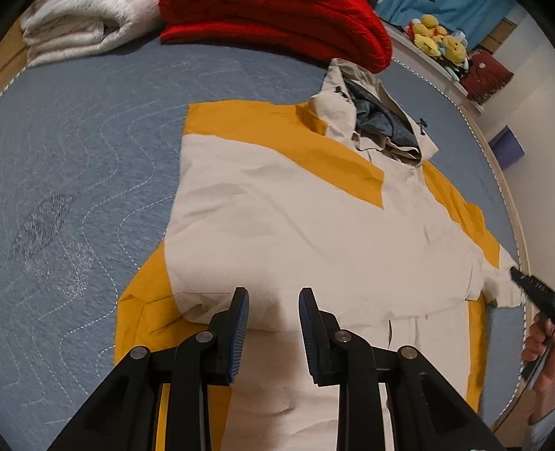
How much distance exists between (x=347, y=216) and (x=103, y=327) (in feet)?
0.94

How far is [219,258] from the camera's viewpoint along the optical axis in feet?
0.62

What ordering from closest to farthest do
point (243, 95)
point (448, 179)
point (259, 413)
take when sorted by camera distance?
point (259, 413) < point (243, 95) < point (448, 179)

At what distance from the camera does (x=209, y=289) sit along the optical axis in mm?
180

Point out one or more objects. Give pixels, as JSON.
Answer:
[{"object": "folded white blanket", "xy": [82, 24]}, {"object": "folded red blanket", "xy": [275, 16]}]

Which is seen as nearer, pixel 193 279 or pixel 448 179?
pixel 193 279

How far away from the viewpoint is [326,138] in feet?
0.87

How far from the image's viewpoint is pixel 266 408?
0.15 m

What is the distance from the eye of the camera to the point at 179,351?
6.6 cm

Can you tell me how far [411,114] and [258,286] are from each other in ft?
2.13

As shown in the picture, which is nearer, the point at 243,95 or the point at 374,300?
the point at 374,300

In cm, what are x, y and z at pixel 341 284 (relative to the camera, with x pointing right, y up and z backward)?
(6.5, -6.0, -21.8)

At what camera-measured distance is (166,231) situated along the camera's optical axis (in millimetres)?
189

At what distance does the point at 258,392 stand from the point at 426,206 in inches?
14.75

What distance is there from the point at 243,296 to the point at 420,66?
1.28 meters

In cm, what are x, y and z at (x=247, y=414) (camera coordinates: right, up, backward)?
(-2.6, -16.8, -14.7)

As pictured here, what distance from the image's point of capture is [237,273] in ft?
0.63

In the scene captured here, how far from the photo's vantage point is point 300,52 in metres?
0.43
